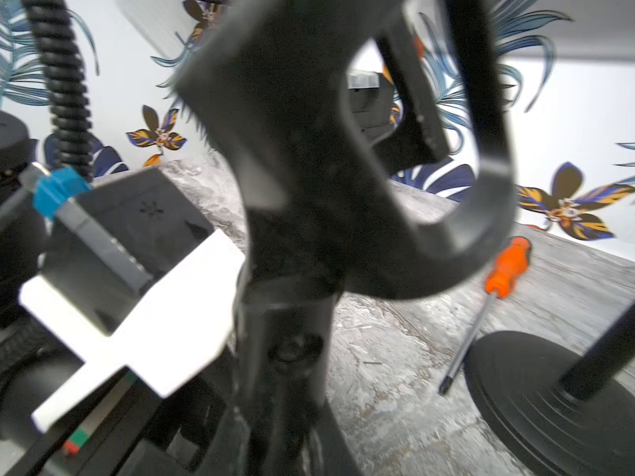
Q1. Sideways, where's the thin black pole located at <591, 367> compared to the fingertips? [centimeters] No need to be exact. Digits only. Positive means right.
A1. +20

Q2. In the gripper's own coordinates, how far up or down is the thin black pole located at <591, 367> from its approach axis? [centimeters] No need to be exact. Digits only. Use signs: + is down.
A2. +6

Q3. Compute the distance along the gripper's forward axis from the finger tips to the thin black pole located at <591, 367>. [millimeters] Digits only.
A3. 59

